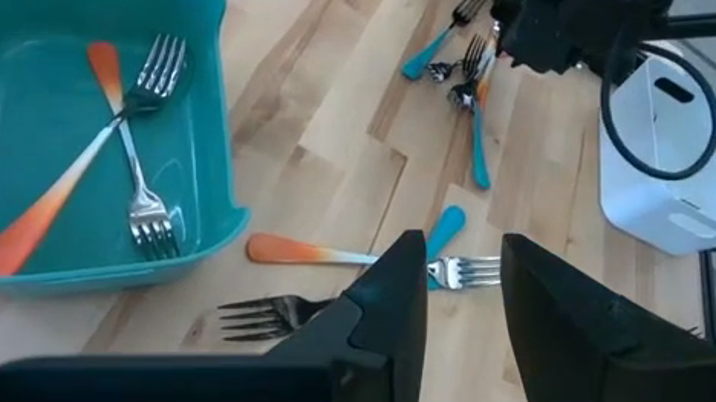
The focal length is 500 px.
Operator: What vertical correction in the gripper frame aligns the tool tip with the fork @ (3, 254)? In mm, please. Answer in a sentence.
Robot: The TCP, moving up or down in the gripper's frame to center on the fork @ (3, 254), needs to go 63 mm down.
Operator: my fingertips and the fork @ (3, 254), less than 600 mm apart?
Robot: Yes
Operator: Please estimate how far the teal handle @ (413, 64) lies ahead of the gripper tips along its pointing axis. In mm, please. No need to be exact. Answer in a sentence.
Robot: For the fingertips to be even with the teal handle @ (413, 64), the arm must advance 393 mm.
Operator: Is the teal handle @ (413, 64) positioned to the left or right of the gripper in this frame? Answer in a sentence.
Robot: The lateral correction needed for the teal handle @ (413, 64) is to the left.
